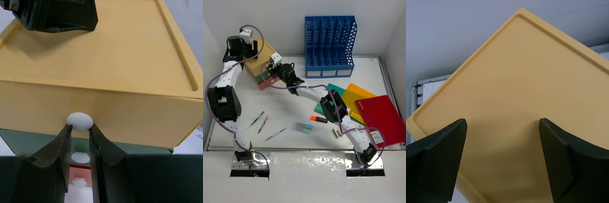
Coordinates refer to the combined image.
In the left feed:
Is the green drawer near (29, 141) on the gripper's right or left side? -> left
my fingertips and the top yellow drawer near (84, 105): how far apart? [inches] -> 1.1
How far in the gripper's pointing direction does the green drawer near (29, 141) lie beyond the fingertips? [inches] -> 0.4
